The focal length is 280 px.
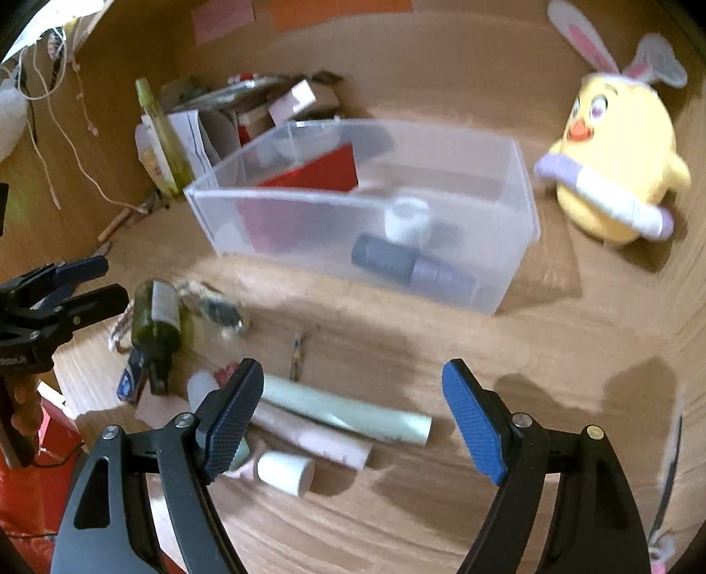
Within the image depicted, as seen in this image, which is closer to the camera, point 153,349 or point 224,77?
point 153,349

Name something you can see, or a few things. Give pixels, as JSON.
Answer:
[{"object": "bin", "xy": [514, 208]}, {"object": "plush chick", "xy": [619, 171]}]

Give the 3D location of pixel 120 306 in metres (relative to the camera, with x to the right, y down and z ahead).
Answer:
(-0.140, 0.011, 0.126)

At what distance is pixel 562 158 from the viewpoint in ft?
0.573

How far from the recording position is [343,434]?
127mm

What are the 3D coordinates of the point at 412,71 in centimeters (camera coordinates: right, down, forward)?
(7.7, -27.8, 27.8)

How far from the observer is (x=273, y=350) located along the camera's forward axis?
0.178m

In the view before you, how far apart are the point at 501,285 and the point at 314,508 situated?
0.162 metres

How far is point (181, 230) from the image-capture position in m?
0.308

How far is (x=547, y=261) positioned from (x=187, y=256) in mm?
358

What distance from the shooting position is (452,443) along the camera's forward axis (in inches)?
4.92

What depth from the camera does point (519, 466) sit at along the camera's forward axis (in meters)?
0.051

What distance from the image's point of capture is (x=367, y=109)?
0.343m

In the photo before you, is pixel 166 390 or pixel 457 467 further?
pixel 166 390

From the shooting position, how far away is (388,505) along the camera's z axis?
107 millimetres

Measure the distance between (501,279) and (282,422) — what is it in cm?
14.5

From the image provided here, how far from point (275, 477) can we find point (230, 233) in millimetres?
194

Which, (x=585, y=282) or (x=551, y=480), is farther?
(x=585, y=282)
